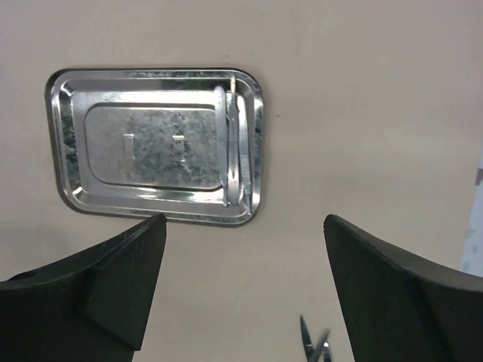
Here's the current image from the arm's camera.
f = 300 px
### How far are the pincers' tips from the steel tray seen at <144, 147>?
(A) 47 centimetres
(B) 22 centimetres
(B)

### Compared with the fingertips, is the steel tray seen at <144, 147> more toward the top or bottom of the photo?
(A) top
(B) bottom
(A)

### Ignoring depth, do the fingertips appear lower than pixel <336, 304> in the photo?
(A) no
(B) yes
(A)

